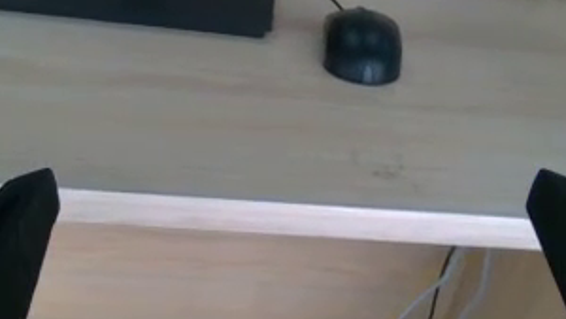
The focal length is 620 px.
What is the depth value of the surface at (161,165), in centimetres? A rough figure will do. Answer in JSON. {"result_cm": 28}
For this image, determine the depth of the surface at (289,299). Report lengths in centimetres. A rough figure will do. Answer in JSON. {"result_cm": 95}
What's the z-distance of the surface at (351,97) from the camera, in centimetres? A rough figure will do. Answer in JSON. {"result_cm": 37}
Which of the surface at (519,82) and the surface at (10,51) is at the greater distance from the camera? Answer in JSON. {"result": "surface at (519,82)"}
